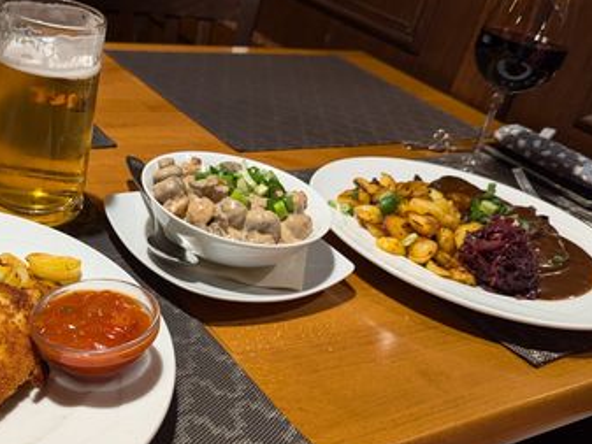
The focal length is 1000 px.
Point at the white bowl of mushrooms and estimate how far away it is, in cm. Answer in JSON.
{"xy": [234, 207], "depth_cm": 68.0}
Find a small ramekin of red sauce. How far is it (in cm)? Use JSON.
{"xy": [95, 327], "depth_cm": 56.8}
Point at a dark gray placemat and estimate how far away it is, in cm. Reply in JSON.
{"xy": [287, 100], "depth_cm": 111.4}
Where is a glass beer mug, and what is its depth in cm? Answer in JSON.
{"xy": [34, 104], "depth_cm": 69.2}
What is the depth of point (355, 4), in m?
1.58
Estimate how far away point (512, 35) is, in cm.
95.6
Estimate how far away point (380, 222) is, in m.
0.80
